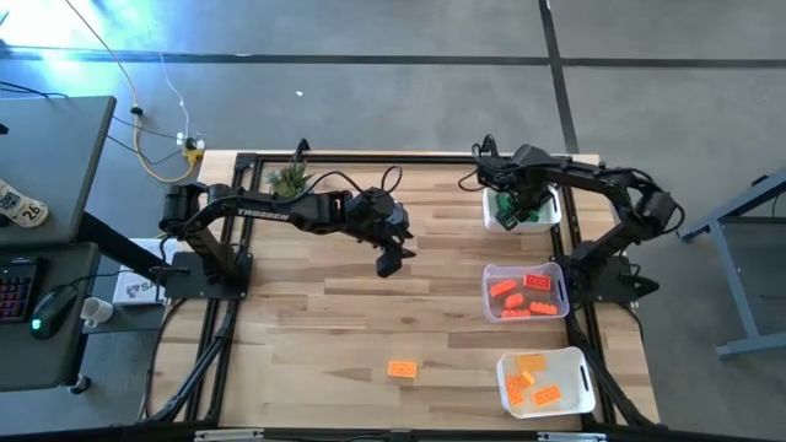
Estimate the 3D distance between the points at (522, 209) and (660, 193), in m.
0.312
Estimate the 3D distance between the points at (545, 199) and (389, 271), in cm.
43.5
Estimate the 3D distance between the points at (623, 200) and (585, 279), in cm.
30.2
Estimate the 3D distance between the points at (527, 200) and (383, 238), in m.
0.343
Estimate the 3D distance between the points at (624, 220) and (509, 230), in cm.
29.1
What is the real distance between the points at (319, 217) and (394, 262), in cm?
18.0
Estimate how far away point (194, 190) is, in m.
0.711
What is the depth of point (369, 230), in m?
0.816
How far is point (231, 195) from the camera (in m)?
0.682
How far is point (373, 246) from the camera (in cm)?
86.3
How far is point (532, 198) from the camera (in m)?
0.892
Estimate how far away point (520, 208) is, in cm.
95.6
